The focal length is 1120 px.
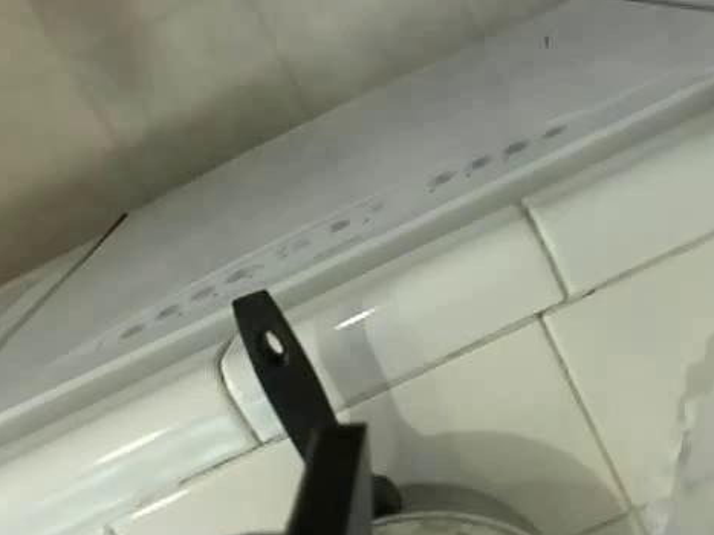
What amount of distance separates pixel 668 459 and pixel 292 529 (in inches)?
16.67

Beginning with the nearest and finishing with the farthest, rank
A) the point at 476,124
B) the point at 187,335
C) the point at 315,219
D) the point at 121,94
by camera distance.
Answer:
the point at 187,335 → the point at 315,219 → the point at 476,124 → the point at 121,94

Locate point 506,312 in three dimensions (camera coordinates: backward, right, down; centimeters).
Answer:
(-49.7, 6.7, 2.0)

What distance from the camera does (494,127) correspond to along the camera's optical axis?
2.367ft

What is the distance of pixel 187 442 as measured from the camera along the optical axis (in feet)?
1.681

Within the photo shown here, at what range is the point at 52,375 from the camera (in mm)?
624

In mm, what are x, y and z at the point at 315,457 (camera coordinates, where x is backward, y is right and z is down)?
(-145, -5, 25)

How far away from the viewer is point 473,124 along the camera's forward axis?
77.7 centimetres

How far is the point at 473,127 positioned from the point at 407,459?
1.029ft

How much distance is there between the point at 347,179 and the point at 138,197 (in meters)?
0.697

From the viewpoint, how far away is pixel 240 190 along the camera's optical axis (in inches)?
40.47

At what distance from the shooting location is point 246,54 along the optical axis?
4.599 feet

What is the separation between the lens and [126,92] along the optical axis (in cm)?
141.3

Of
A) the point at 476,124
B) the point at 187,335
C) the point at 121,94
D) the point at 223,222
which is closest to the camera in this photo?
the point at 187,335

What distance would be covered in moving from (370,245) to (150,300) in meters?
0.202

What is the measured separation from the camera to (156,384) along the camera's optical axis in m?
0.524

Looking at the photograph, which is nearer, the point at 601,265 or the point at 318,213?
the point at 601,265

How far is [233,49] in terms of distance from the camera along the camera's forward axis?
4.597 ft

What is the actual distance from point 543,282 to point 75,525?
0.790 feet

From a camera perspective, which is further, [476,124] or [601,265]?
[476,124]

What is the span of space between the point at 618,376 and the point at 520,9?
0.961m

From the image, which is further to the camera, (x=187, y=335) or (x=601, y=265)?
(x=187, y=335)

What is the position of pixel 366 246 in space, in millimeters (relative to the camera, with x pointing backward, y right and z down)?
(-562, 5, -10)
